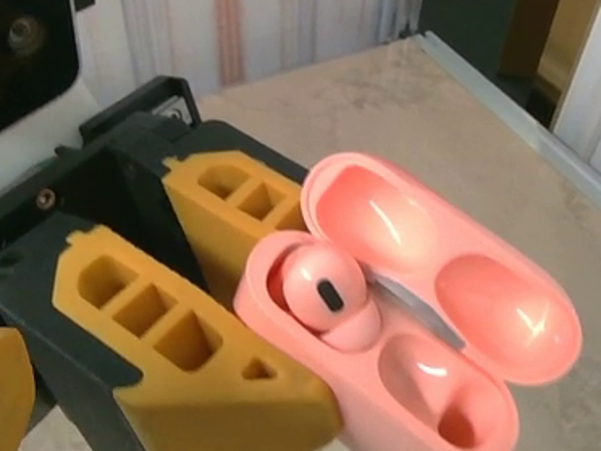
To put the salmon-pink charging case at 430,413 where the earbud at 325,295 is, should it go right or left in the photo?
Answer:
left
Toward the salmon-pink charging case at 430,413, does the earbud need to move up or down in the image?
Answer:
down
